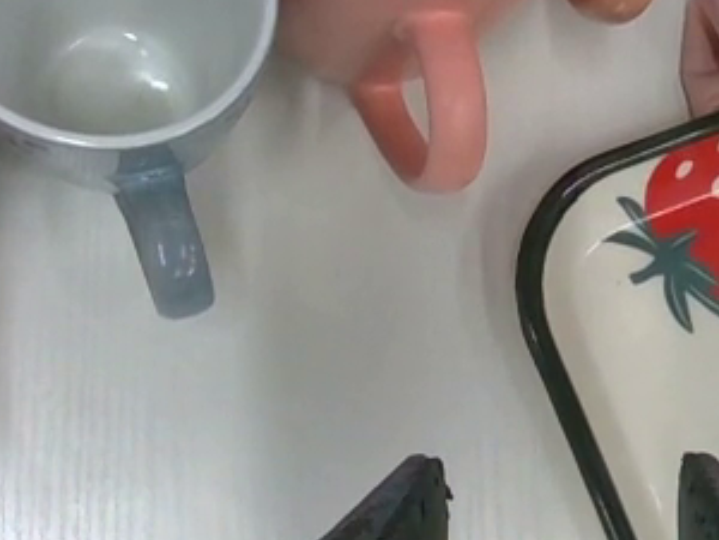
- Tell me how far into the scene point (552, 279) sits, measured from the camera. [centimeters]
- 31.2cm
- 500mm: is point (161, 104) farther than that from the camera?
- no
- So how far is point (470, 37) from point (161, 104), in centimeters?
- 10.4cm
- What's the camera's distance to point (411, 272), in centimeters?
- 31.2cm
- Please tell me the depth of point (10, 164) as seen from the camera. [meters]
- 0.301m
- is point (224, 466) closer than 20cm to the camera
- no
